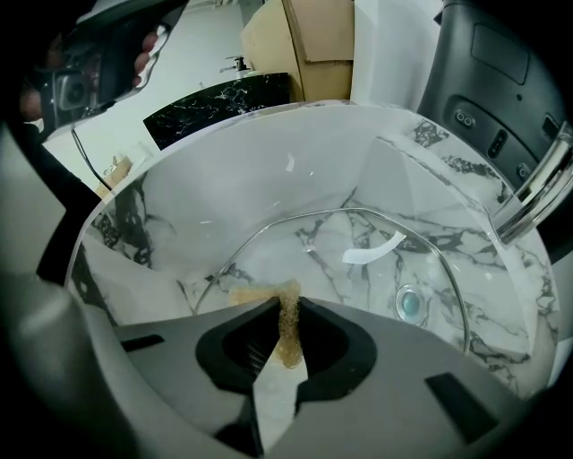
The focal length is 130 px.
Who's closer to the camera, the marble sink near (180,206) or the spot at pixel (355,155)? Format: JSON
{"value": "marble sink near (180,206)"}

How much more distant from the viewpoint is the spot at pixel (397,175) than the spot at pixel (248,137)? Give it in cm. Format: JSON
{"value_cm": 5.6}

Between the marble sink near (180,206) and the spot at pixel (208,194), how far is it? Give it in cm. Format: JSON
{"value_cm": 2.4}

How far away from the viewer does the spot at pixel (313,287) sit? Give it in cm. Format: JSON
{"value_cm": 17.0}

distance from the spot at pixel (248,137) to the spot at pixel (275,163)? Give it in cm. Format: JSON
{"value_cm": 3.3}

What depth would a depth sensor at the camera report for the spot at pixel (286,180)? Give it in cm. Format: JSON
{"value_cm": 12.9}

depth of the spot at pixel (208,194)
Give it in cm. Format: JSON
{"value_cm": 9.7}

